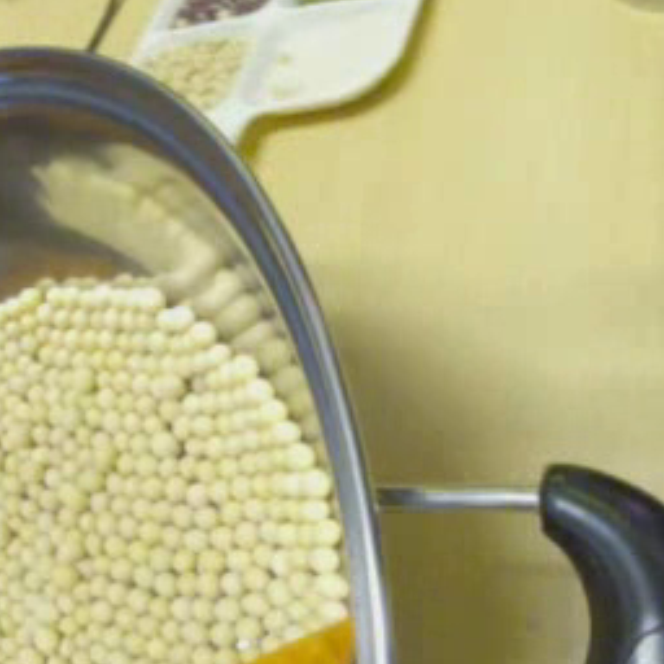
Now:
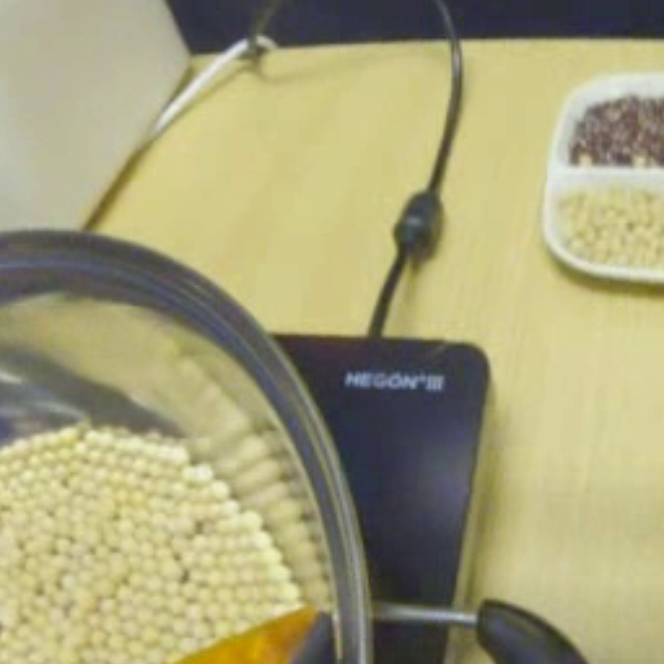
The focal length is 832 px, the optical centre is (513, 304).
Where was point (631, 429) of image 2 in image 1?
hidden
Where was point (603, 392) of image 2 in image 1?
hidden
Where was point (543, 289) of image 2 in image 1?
hidden
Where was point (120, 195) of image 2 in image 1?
out of view
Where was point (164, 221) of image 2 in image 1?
out of view
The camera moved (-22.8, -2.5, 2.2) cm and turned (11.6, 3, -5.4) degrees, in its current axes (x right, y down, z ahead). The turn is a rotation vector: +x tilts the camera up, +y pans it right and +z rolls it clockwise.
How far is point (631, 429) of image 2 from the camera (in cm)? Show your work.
In image 1: hidden, so can't triangulate
Depth ≈ 31.4 cm
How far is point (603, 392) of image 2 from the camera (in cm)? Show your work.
In image 1: hidden, so can't triangulate
Depth ≈ 32.7 cm
